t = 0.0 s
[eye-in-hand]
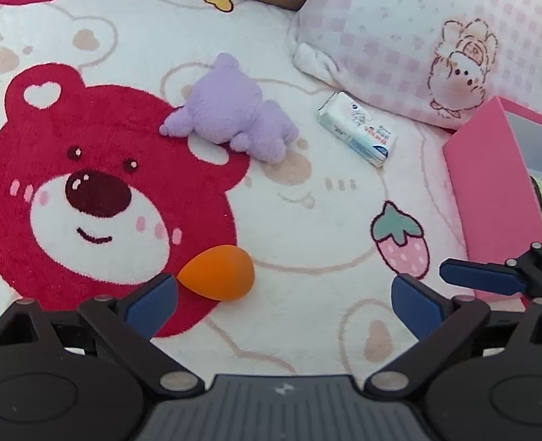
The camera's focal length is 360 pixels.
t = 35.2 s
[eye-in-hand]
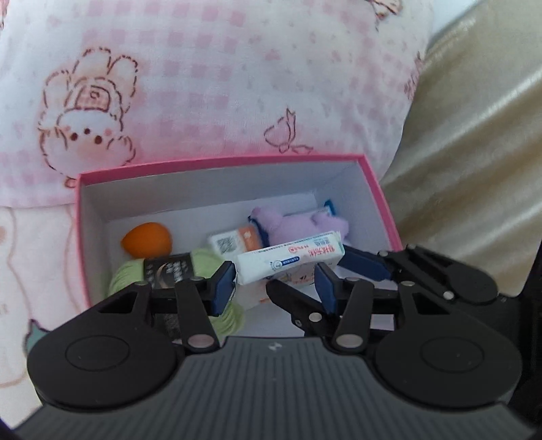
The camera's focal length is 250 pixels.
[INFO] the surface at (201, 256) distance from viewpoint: 20.3 cm
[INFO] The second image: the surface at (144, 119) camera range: 19.7 cm
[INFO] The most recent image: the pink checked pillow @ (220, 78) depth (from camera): 21.3 cm
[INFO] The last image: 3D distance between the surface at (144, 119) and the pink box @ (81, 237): 12.1 cm
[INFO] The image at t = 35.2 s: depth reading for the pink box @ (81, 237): 13.0 cm
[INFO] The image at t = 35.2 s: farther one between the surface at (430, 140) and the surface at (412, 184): the surface at (412, 184)
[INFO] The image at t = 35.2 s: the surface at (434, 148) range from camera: 48.5 cm
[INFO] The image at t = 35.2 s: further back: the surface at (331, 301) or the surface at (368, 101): the surface at (368, 101)
